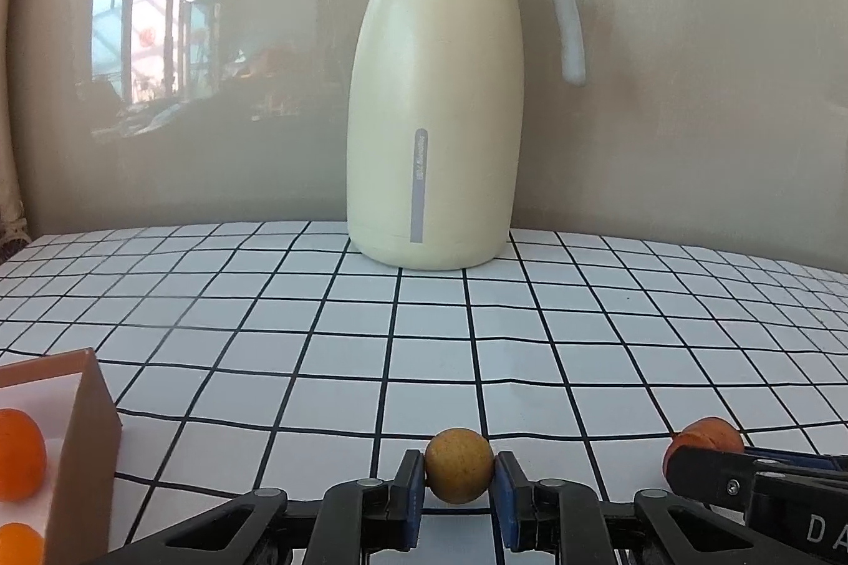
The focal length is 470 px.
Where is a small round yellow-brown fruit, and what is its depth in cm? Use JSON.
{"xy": [458, 455], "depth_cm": 13.9}
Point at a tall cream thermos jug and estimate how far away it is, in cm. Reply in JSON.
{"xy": [437, 70], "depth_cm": 25.8}
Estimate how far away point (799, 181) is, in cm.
42.6
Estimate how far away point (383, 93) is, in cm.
27.0
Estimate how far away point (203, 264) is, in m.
0.325
